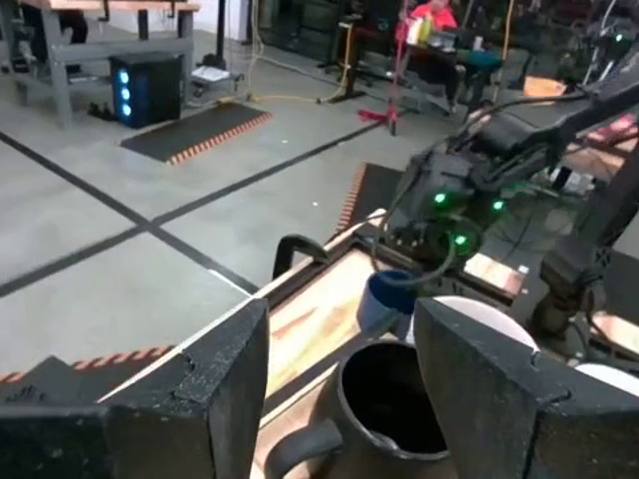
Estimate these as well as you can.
Prompt: What's the distance to the surface at (537, 137) from the camera position? Reply in plain English.
Response: The camera sees the surface at (537, 137) at a depth of 1.6 ft.

Prompt: Guess how far the surface at (214, 318) is from the lens. Reply in plain English.
Response: From the viewpoint of this photo, the surface at (214, 318) is 6.2 ft away.

Prompt: How far does the camera sit from the surface at (77, 288)? Reply in plain English.
Response: The surface at (77, 288) appears at a camera distance of 6.2 ft.

Prompt: Estimate the true distance between the surface at (246, 252) and the surface at (306, 27). Reply in plain English.
Response: The direct distance between the surface at (246, 252) and the surface at (306, 27) works out to 14.5 ft.

Prompt: Please give distance of the surface at (119, 176) from the surface at (214, 318). Reply in plain English.
Response: The vector from the surface at (119, 176) to the surface at (214, 318) has a length of 5.0 ft.

Prompt: Tell me the distance from the camera to the surface at (306, 27). Reply in plain English.
Response: The distance between the camera and the surface at (306, 27) comes out to 18.7 ft.

